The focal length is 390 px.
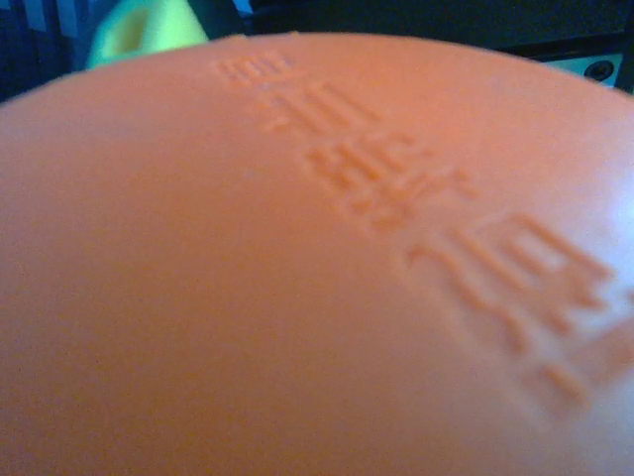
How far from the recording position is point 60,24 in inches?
21.56

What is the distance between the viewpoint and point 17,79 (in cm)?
58.3

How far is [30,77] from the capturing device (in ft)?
1.914
